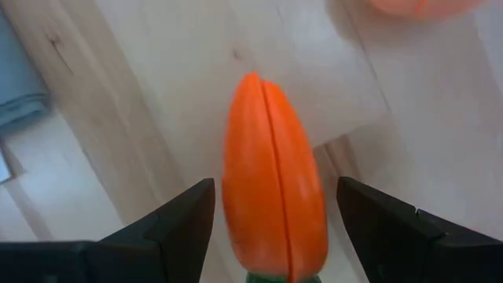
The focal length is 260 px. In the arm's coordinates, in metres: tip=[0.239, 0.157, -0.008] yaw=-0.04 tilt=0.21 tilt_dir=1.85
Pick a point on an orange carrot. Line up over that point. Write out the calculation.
Orange carrot: pixel (273, 200)
Going straight down, the gripper lands at: (276, 186)
Gap right in the picture ~ -0.002 m
Gap up in the picture ~ 0.004 m
Picture right, in the arm's axes = (cos(yaw), sin(yaw)) = (cos(-0.04), sin(-0.04)) = (0.999, -0.040)
Picture up, in the arm's axes = (-sin(yaw), cos(yaw)) = (0.040, 0.999)
Move = gap right * picture right + gap up * picture up = -0.002 * (0.999, -0.040) + 0.004 * (0.040, 0.999) = (-0.002, 0.004) m
Goal = tip + move = (0.239, 0.157) + (-0.002, 0.004) = (0.237, 0.161) m
Distance to move = sqrt((-0.002)**2 + 0.004**2) = 0.004 m
Lined up before the move (within 0.02 m)? 0.004 < 0.02, so yes
